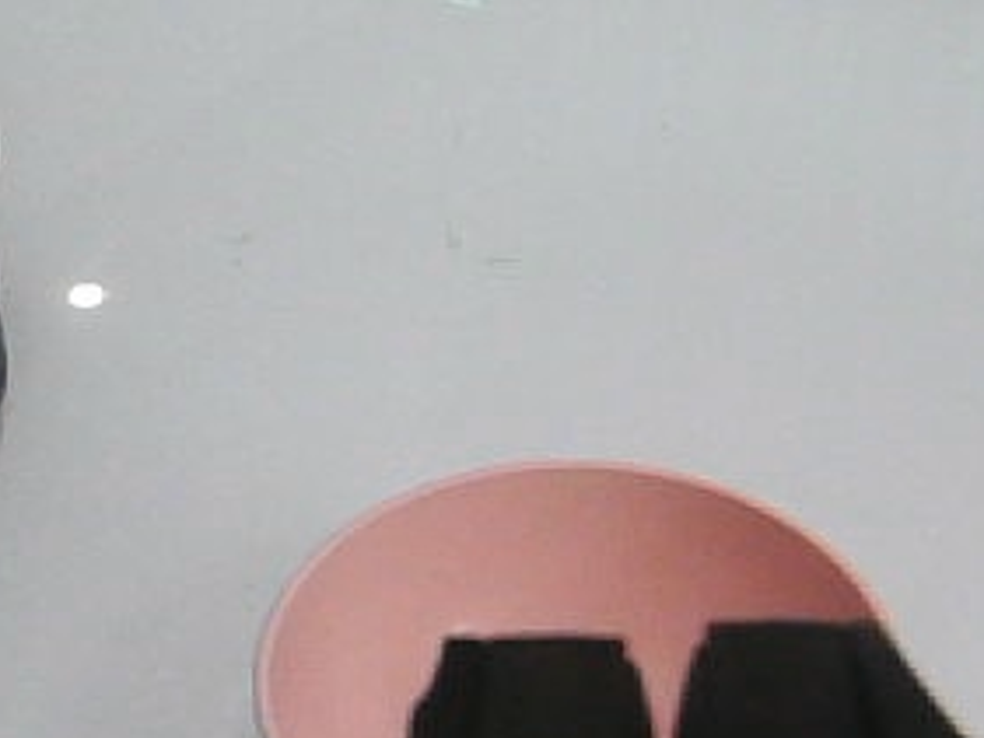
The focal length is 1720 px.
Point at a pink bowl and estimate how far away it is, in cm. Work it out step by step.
Position in the image: (646, 557)
Edge pixels: (257, 707), (805, 534)
Size in pixels = √((805 − 257)² + (707 − 534)²) = 575 px
Physical size ≈ 13.6 cm
Depth = focal length × physical size / size in pixels = 1720 × 13.6 / 575 = 40.7 cm
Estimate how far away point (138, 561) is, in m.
0.470
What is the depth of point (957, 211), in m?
0.678
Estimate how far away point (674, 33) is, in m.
0.817
